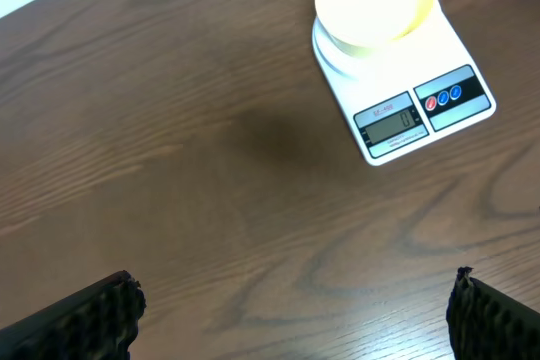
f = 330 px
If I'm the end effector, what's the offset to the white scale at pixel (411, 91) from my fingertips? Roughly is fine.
Right by 126 millimetres, up by 2 millimetres, forward by 297 millimetres.
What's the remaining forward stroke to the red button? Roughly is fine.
About 287 millimetres.
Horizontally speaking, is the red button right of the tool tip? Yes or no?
Yes.
